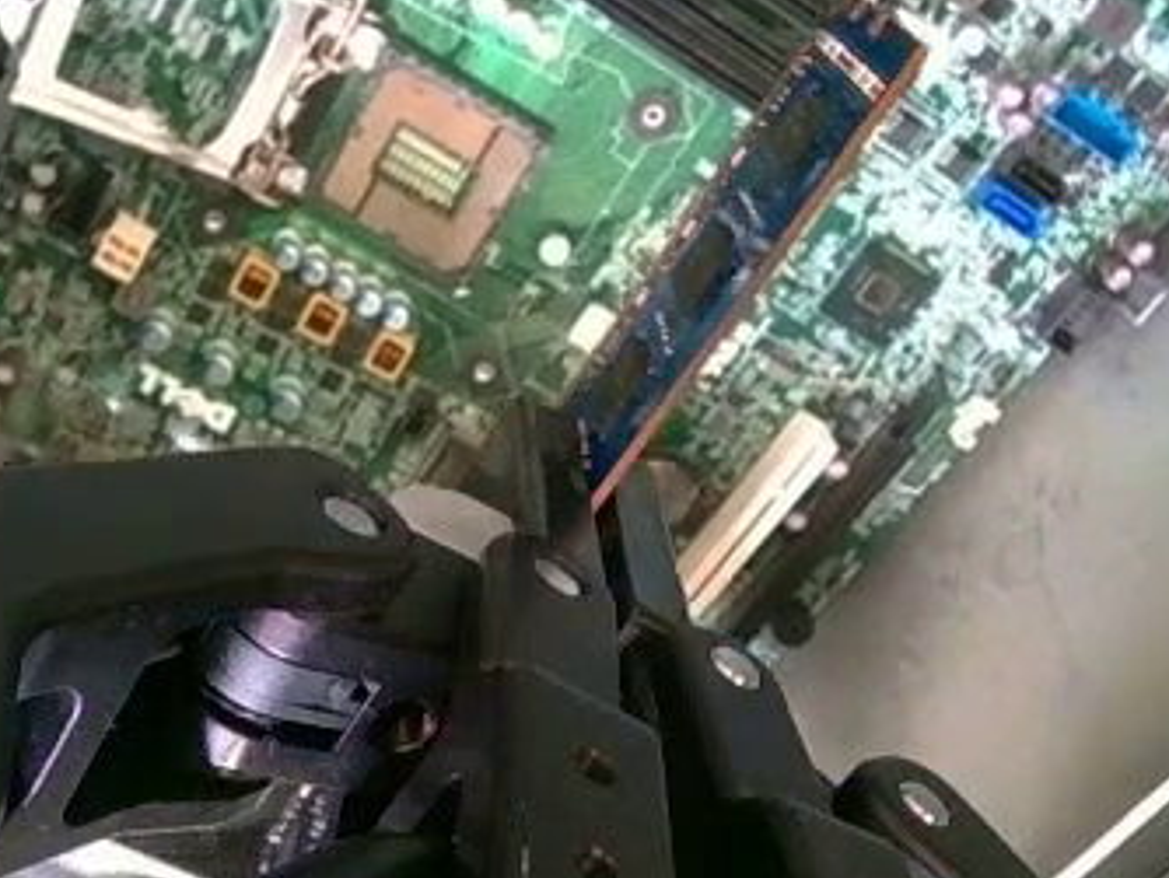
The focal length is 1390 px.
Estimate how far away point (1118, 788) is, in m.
0.270
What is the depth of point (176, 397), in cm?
35.5
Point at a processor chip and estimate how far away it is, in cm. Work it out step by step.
Pixel: (432, 162)
Opposite edges: (356, 122), (503, 210)
Size in pixels = √((503 - 356)² + (210 - 122)²) = 171 px
Physical size ≈ 3.9 cm
Distance = focal length · physical size / size in pixels = 1390 · 3.9 / 171 = 31.7 cm
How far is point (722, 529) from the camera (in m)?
0.363
